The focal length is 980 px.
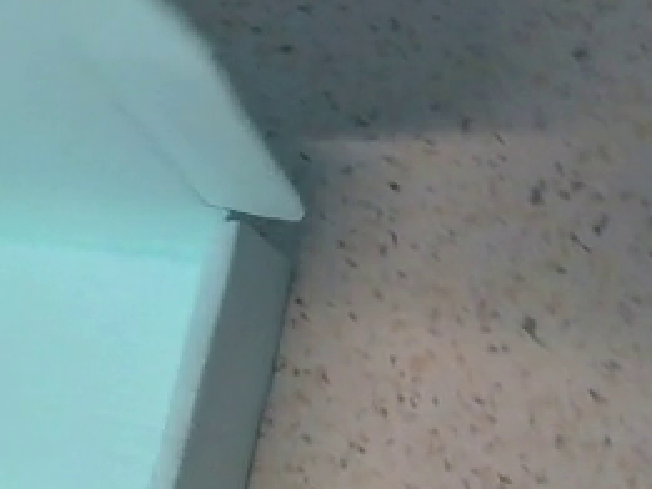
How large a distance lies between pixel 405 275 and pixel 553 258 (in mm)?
35

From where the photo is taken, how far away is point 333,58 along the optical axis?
26.5 cm

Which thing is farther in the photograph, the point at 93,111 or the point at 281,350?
the point at 281,350

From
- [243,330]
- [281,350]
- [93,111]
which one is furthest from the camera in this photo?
[281,350]

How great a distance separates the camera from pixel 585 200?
0.763 feet

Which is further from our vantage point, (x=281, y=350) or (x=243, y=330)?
(x=281, y=350)

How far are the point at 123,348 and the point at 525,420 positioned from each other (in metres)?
0.107

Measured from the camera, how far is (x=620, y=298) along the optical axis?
8.84 inches

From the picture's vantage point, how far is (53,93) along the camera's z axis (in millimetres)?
178

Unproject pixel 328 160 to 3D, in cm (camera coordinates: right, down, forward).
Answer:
(0.0, -2.2, 25.7)

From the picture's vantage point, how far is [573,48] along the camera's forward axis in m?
0.243

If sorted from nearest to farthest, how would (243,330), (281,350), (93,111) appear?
(93,111) < (243,330) < (281,350)

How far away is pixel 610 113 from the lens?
23.6 cm

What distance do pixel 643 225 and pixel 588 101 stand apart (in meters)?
0.033

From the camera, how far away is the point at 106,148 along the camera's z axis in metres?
0.200

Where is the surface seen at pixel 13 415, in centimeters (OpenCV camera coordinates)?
(-8.8, 4.8, 26.7)

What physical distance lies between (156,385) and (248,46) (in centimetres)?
9.8

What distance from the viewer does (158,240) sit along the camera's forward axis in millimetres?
253

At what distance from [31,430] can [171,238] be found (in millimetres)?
69

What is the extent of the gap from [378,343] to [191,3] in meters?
0.118

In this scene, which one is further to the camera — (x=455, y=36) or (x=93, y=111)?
(x=455, y=36)

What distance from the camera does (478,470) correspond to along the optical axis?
0.224 meters

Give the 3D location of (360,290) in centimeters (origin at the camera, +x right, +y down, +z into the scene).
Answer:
(0.8, 1.1, 24.5)
